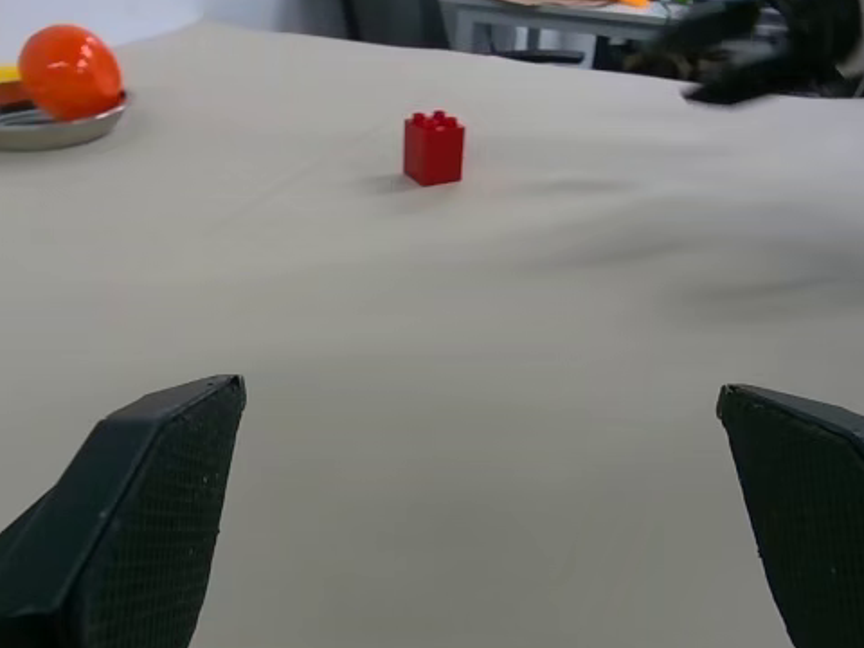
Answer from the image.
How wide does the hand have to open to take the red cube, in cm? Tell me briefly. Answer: Probably around 3.9 centimetres.
